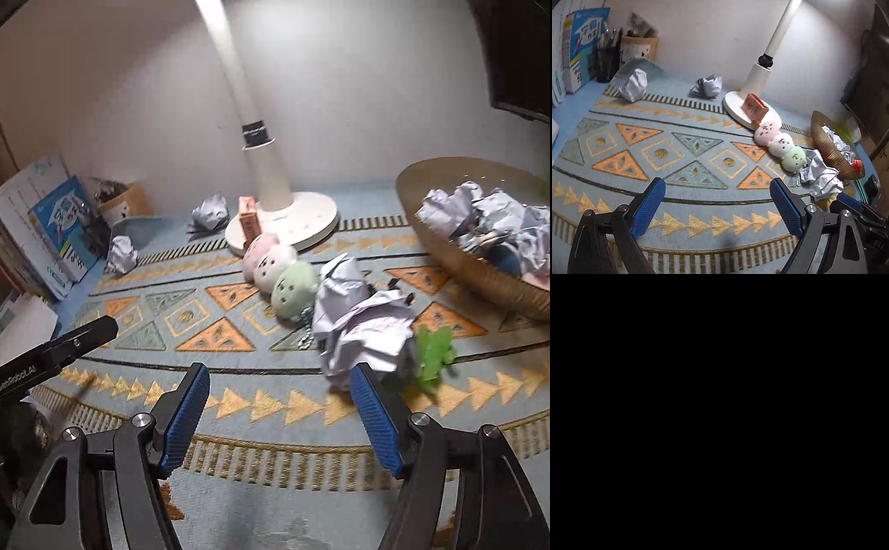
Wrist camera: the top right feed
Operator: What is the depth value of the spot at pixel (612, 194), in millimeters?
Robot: 112 millimeters
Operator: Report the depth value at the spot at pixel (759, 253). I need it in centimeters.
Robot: 11.8 centimeters
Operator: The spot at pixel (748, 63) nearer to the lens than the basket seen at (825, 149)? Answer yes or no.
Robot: no
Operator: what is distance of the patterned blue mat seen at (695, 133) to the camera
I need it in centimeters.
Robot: 22.8 centimeters
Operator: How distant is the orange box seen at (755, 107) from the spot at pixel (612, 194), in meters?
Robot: 0.278 meters
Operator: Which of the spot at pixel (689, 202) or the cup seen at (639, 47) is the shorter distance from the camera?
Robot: the spot at pixel (689, 202)
